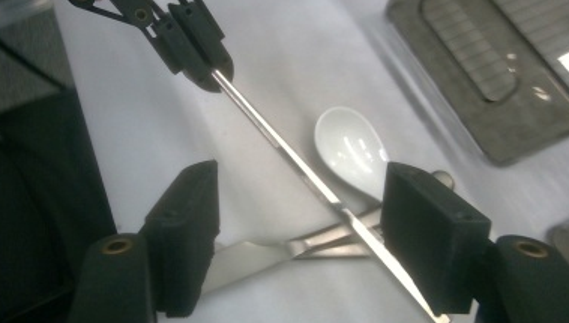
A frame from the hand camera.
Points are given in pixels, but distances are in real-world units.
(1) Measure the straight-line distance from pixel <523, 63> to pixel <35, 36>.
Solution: 138 cm
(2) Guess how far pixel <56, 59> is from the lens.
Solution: 104 cm
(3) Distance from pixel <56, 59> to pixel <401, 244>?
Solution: 128 cm
